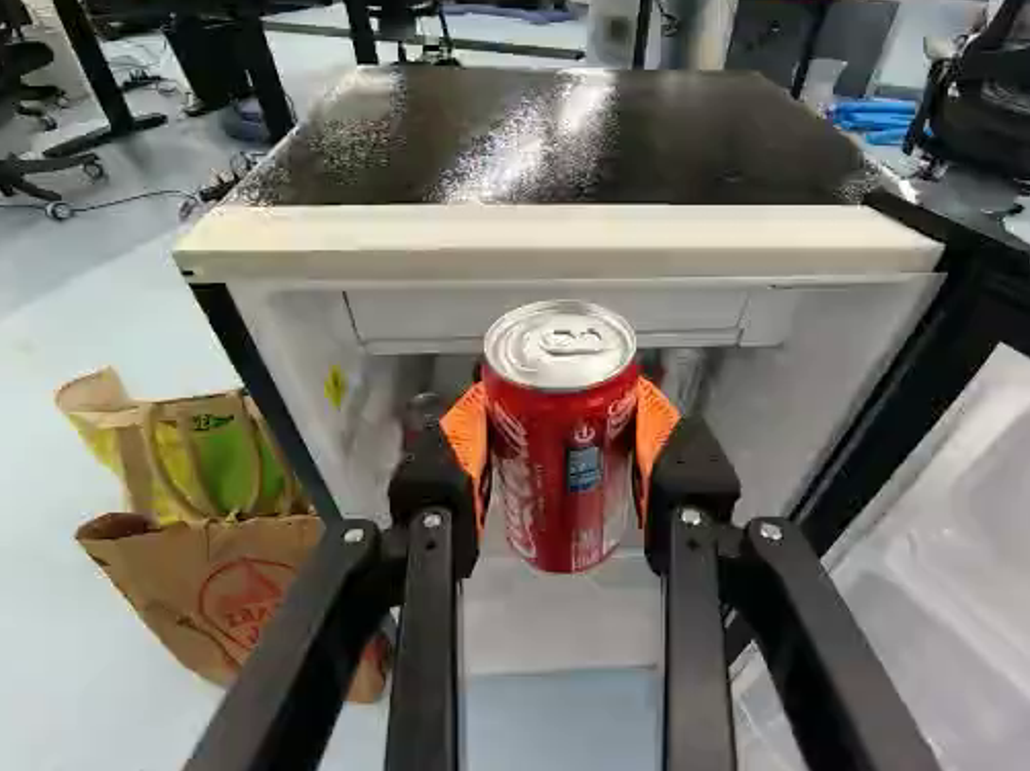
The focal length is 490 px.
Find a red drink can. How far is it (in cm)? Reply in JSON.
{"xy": [561, 476], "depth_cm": 17.6}
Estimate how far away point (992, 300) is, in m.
0.268
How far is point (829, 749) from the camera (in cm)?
8.9
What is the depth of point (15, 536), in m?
0.924
